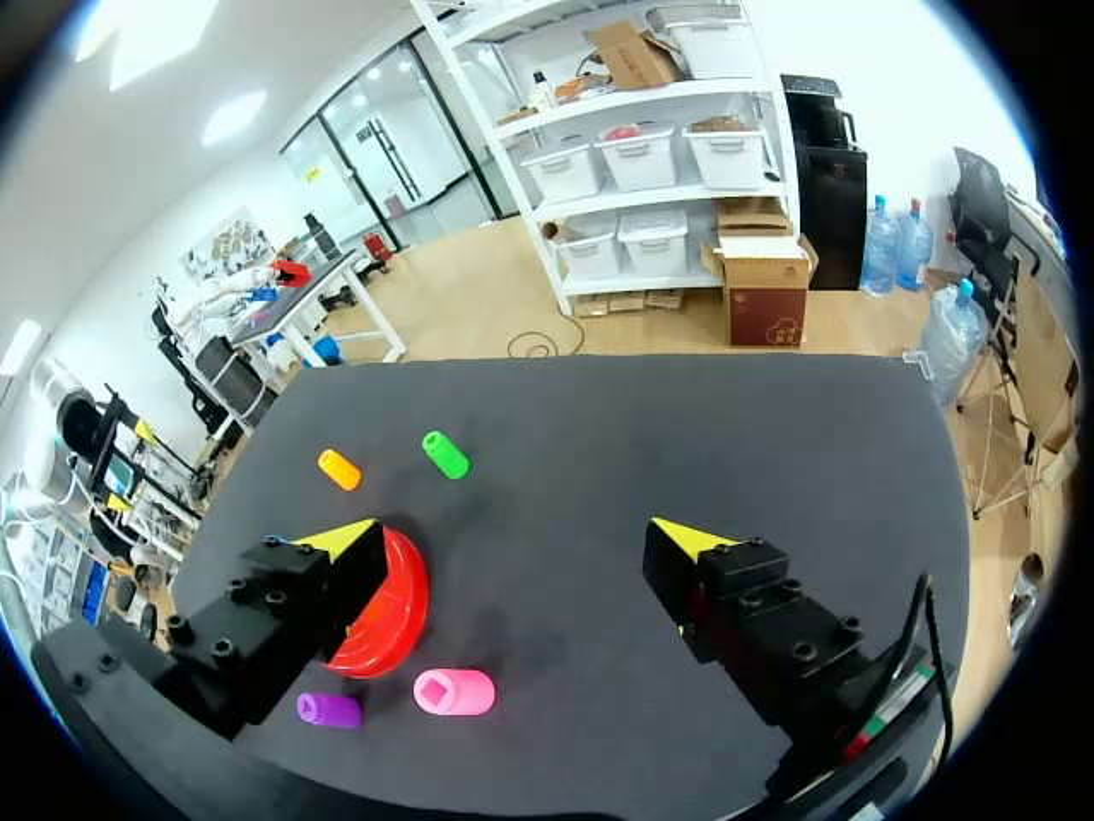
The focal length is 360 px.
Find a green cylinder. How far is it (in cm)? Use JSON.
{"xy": [438, 445], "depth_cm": 34.7}
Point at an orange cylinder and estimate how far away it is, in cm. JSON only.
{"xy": [335, 466], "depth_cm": 41.0}
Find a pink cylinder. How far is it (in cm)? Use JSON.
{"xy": [441, 691], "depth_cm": 18.5}
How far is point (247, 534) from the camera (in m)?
0.448
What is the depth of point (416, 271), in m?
3.303
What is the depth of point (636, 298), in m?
1.647
